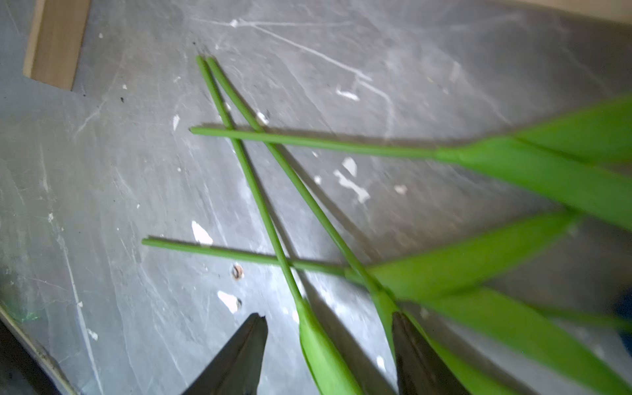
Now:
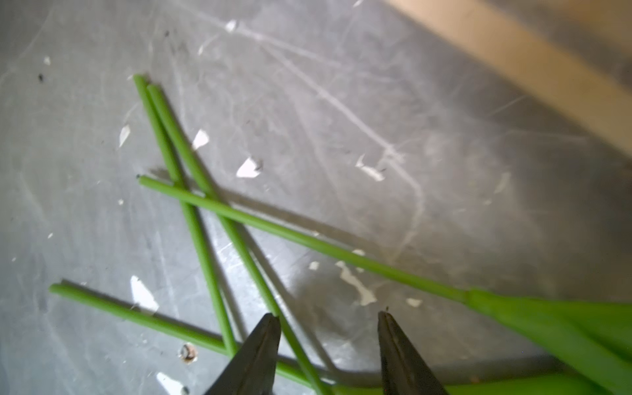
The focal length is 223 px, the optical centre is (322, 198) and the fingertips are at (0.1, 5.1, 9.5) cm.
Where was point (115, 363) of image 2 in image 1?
[189, 290]
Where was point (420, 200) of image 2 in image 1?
[390, 105]
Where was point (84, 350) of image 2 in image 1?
[167, 285]
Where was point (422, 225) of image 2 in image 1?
[395, 125]
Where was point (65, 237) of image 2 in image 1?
[147, 205]
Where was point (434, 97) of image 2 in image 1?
[387, 23]
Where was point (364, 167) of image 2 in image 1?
[343, 93]
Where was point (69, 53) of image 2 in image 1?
[137, 77]
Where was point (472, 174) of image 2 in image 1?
[427, 72]
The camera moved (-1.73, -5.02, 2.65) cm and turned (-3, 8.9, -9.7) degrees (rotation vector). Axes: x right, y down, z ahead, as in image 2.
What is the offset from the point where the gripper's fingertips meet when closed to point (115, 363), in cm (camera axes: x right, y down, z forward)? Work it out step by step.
In image 1: (189, 290)
Lens distortion: small
With the camera's turn undone = (189, 290) rotated by (3, -8.9, 9.7) degrees = (125, 258)
Parallax in y = 258 − 363 = -105 px
Pixels from centre = 258 − 198 = 60 px
Depth = (focal length × move down − pixels from centre × move ahead) / parallax = (223 × (-5.02) − 60 × 2.65) / (-105) = (-1119.46 − 159) / (-105) = -1278.46 / (-105) = 12.2 cm
Right of the camera ≈ -11.4 cm
Down from the camera ≈ 8.4 cm
From the fingertips = (right, down, depth) − fingertips = (-11.4, 8.4, 12.2) − (0.1, 5.1, 9.5) = (-11.5, 3.3, 2.7) cm
Between the fingers? no
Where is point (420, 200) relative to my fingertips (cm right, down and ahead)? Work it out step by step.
In image 1: (390, 105)
Lens distortion: small, but non-square pixels can throw off triangulation
Estimated depth ≈ 10.0 cm
Right of the camera = (x − centre x) × depth / focal length = (420 − 322) × 10.0 / 223 = 4.4 cm
Down from the camera = (y − centre y) × depth / focal length = (200 − 198) × 10.0 / 223 = 0.1 cm
From the fingertips = (right, down, depth) − fingertips = (4.4, 0.1, 10.0) − (0.1, 5.1, 9.5) = (4.3, -5.0, 0.5) cm
Between the fingers? no
